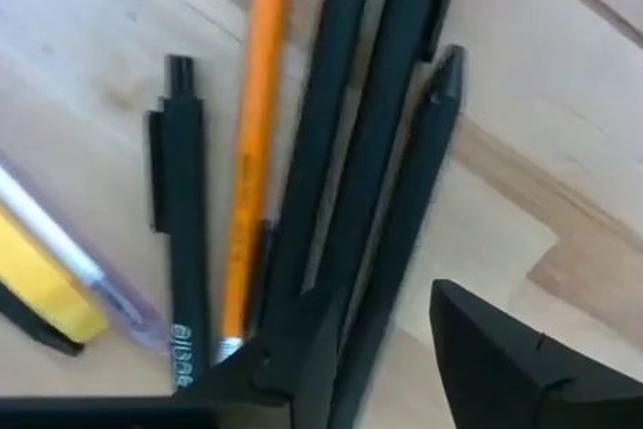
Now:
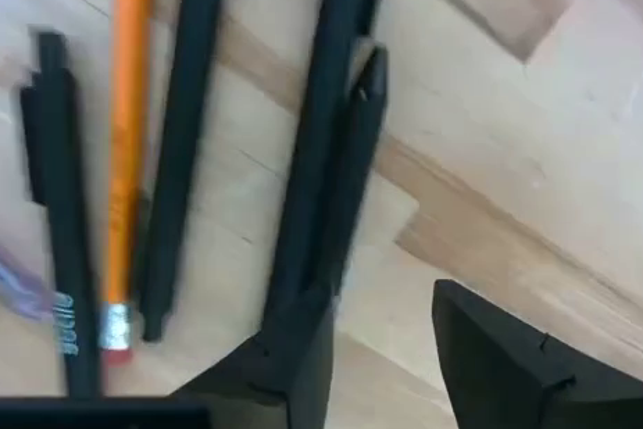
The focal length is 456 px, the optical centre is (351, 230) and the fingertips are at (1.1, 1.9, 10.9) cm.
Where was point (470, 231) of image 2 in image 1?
[612, 265]
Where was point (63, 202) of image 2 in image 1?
[185, 231]
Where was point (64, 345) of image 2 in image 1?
[179, 376]
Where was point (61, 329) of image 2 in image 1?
[177, 361]
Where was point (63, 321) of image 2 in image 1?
[179, 353]
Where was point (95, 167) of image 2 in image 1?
[221, 198]
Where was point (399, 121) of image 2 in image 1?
[543, 149]
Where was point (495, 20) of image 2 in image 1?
out of view
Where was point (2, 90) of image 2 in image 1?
[132, 118]
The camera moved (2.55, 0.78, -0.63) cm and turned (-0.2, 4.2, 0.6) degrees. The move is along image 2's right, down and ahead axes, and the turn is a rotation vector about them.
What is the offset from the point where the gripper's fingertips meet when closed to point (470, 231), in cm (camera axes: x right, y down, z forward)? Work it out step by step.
Match in image 1: (612, 265)
Lens distortion: small
Without the rotation = (612, 265) rotated by (0.2, -4.2, -0.6) degrees = (570, 260)
Parallax in x = 570 - 470 = 100 px
Pixels from centre = 570 - 351 = 219 px
Depth = (focal length * move right - pixels from centre * move ahead) / parallax = (456 * 2.55 - 219 * (-0.63)) / 100 = (1162.8 - (-137.97)) / 100 = 1300.77 / 100 = 13.0 cm
Right of the camera = (x - centre x) * depth / focal length = (470 - 351) * 13.0 / 456 = 3.4 cm
Down from the camera = (y - centre y) * depth / focal length = (231 - 230) * 13.0 / 456 = 0.0 cm
From the fingertips = (right, down, depth) - fingertips = (3.4, 0.0, 13.0) - (1.1, 1.9, 10.9) = (2.3, -1.9, 2.1) cm
Between the fingers? no
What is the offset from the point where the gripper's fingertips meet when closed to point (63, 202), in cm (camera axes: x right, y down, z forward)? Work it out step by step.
Match in image 1: (185, 231)
Lens distortion: small
Without the rotation = (185, 231) rotated by (0.2, -4.2, -0.6) degrees = (146, 231)
Parallax in x = 146 - 63 = 83 px
Pixels from centre = 146 - 351 = -205 px
Depth = (focal length * move right - pixels from centre * move ahead) / parallax = (456 * 2.55 - (-205) * (-0.63)) / 83 = (1162.8 - 129.15) / 83 = 1033.65 / 83 = 12.5 cm
Right of the camera = (x - centre x) * depth / focal length = (63 - 351) * 12.5 / 456 = -7.9 cm
Down from the camera = (y - centre y) * depth / focal length = (202 - 230) * 12.5 / 456 = -0.8 cm
From the fingertips = (right, down, depth) - fingertips = (-7.9, -0.8, 12.5) - (1.1, 1.9, 10.9) = (-9.0, -2.7, 1.6) cm
Between the fingers? no
